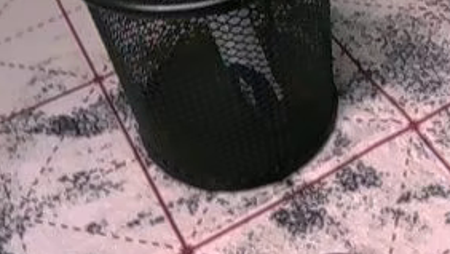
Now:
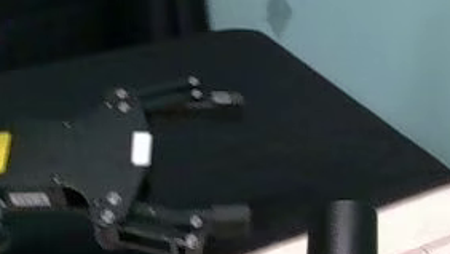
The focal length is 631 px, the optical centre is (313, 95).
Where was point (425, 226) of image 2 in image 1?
out of view
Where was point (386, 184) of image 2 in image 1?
out of view
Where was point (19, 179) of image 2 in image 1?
out of view
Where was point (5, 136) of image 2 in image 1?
out of view
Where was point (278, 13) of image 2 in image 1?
out of view
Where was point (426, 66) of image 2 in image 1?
out of view
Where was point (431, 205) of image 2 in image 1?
out of view
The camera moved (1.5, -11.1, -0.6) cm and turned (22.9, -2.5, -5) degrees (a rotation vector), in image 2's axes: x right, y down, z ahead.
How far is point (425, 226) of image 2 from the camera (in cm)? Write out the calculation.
Match in image 1: out of view, so can't triangulate
Depth by eye ≈ 48.1 cm
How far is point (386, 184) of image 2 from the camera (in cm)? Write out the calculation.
Match in image 1: out of view, so can't triangulate
Depth by eye ≈ 53.4 cm
